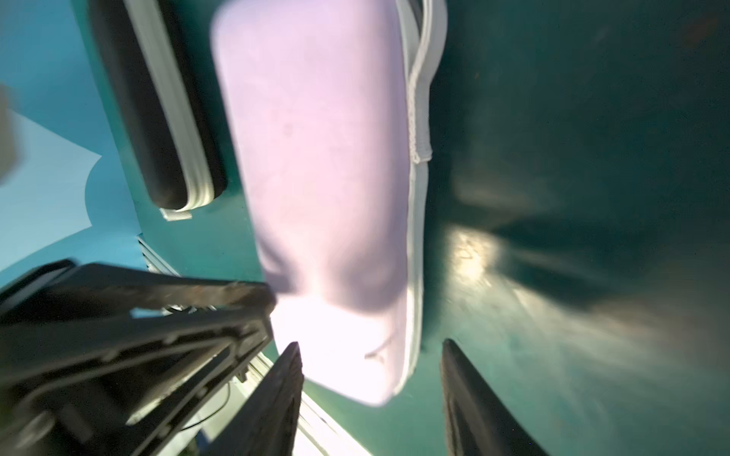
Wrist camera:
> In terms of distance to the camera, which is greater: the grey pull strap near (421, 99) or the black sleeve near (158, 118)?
the black sleeve
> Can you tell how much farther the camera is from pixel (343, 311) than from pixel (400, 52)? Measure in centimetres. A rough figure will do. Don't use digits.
four centimetres
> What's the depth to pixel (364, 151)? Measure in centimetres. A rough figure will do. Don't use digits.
nine centimetres
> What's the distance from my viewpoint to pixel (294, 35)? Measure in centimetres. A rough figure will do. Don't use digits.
eight centimetres
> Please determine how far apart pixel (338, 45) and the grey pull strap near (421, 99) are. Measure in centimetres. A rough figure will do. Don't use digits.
four centimetres
